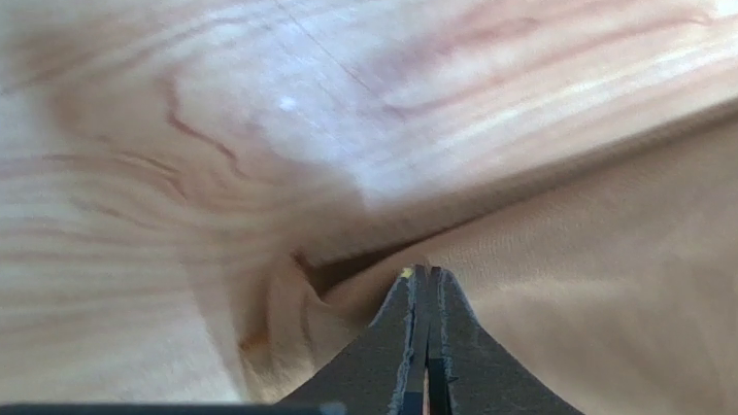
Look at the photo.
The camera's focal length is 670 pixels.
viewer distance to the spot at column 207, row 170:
0.145 m
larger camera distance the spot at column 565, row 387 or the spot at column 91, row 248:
the spot at column 565, row 387
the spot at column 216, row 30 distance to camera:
0.135 m
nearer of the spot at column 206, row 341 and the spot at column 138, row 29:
the spot at column 138, row 29
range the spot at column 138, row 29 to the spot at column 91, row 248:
0.045 m
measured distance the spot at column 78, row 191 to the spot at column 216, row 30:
0.041 m
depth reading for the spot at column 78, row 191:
0.136 m
